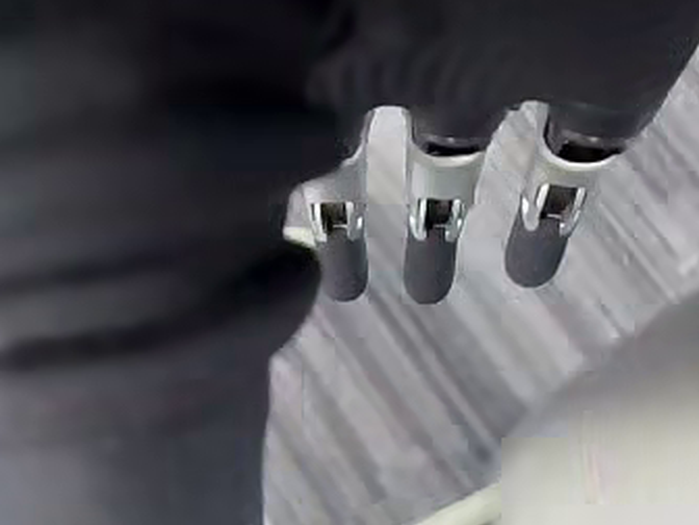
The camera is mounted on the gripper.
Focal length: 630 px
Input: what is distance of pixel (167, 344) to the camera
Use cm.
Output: About 5.7 cm
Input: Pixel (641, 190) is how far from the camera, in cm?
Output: About 54.3 cm
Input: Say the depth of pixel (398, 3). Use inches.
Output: About 2.7 in
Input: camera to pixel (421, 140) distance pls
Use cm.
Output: About 14.6 cm
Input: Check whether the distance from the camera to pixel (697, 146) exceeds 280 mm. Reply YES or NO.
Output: YES
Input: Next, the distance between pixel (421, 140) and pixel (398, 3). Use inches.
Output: About 3.1 in
